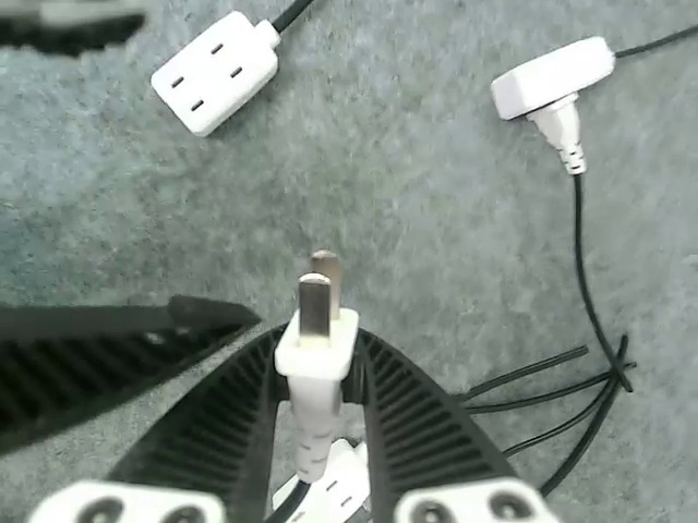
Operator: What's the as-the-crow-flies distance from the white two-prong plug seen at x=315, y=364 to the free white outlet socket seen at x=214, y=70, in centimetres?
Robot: Looks like 15.5 cm.
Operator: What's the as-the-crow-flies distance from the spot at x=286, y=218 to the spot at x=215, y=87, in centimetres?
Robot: Looks like 6.6 cm.
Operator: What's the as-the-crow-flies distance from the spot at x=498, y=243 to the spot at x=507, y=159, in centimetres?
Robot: Looks like 4.4 cm.
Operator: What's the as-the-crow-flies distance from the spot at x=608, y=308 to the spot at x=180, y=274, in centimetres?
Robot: Looks like 22.9 cm.
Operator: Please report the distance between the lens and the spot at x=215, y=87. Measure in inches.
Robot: Looks like 8.2 in.
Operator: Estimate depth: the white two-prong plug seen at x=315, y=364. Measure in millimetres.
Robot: The camera is 105 mm from the white two-prong plug seen at x=315, y=364.
